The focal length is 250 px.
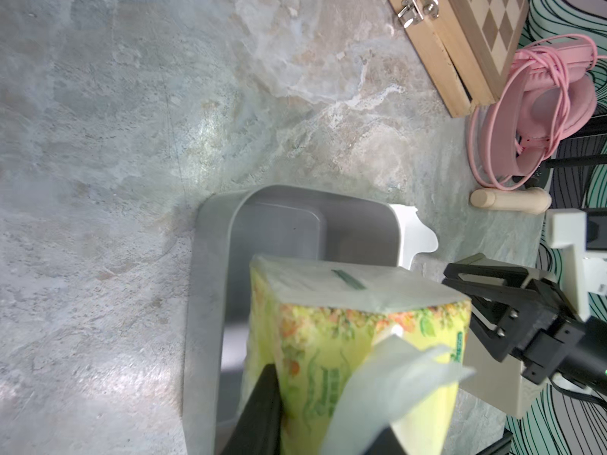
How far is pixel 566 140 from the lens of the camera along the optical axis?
0.616 meters

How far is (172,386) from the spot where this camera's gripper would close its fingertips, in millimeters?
143

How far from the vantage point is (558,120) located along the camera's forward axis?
0.369 meters

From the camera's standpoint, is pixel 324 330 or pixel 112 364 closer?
pixel 324 330

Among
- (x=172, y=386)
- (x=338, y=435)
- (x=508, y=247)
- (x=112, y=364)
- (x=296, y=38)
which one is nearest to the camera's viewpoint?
(x=338, y=435)

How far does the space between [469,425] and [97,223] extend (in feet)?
2.095

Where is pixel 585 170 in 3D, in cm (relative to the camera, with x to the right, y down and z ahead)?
(67.4, -12.8, 59.0)

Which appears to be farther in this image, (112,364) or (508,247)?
(508,247)

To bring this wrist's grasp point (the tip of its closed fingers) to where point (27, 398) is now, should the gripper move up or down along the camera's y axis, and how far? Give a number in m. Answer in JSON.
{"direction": "down", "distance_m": 0.037}

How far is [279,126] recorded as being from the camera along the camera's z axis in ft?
0.698

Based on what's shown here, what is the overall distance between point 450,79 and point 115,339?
0.399 meters

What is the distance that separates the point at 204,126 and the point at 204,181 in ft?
0.116

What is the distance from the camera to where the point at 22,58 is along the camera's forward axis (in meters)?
0.135

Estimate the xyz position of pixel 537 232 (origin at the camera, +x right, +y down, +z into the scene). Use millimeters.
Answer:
(539, 12, 571)

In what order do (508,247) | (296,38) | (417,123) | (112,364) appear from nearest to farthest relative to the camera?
(112,364) < (296,38) < (417,123) < (508,247)

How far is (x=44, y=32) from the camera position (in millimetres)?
138

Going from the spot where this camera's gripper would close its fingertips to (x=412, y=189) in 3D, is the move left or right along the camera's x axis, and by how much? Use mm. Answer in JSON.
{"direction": "right", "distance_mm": 132}

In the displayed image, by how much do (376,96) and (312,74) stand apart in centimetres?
8.0

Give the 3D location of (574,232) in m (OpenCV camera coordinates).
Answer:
(0.240, 0.004, 0.218)

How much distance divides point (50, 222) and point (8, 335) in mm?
59

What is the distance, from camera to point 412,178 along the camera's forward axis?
1.021ft

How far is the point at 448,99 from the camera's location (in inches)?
12.71

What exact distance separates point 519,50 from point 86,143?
49.3 centimetres

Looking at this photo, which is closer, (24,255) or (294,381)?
(294,381)

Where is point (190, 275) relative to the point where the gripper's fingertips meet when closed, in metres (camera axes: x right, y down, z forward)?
(-0.082, -0.020, 0.086)

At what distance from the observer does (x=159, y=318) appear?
0.580 ft

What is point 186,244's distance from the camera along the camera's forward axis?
0.182 metres
